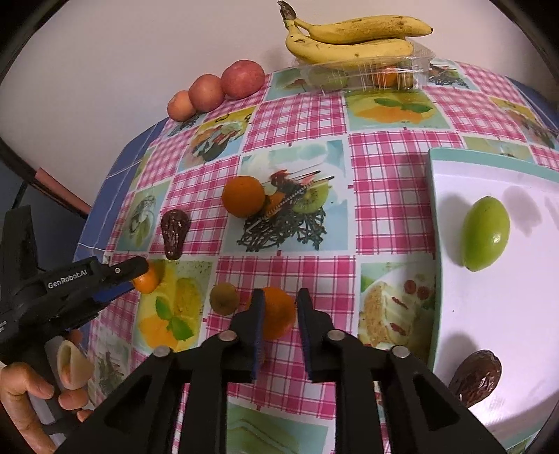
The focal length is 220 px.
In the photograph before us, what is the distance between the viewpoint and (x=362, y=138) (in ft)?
0.59

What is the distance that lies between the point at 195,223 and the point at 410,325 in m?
0.23

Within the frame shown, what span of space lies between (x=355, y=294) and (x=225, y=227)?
13.6 cm

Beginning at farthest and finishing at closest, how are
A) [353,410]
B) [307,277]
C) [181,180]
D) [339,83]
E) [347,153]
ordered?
[181,180] → [339,83] → [347,153] → [307,277] → [353,410]

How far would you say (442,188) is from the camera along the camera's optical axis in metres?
0.14

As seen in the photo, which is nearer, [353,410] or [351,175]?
[353,410]

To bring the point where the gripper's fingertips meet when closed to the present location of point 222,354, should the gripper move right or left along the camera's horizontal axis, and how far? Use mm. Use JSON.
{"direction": "left", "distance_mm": 21}

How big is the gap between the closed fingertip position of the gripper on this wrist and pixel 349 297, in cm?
5.0

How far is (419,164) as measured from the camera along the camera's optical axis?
0.497 feet

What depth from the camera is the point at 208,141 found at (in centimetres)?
28.1

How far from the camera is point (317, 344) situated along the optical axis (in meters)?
0.08

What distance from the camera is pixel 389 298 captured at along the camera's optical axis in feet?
0.42

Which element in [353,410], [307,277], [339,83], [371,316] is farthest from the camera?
[339,83]

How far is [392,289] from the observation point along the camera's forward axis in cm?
13.1

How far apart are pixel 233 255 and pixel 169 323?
10.1 cm

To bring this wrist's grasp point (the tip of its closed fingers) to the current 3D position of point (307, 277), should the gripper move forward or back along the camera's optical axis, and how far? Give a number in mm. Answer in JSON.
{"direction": "forward", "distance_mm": 29}

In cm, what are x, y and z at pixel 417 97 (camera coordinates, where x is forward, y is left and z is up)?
(17.8, -17.0, 17.5)

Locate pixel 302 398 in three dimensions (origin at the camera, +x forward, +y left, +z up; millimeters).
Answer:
(122, -17, -113)

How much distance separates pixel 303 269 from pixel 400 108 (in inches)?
8.19

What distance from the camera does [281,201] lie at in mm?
195

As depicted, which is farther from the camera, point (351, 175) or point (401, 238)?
point (351, 175)

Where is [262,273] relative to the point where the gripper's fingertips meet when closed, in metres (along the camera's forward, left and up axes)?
(0.044, 0.014, 0.009)

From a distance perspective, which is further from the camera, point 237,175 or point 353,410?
point 237,175

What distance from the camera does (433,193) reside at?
0.12 metres

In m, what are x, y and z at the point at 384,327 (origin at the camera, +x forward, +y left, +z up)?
(0.123, -0.071, -0.059)

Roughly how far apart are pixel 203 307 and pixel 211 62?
46.1 cm

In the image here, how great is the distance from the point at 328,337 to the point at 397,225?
0.366 ft
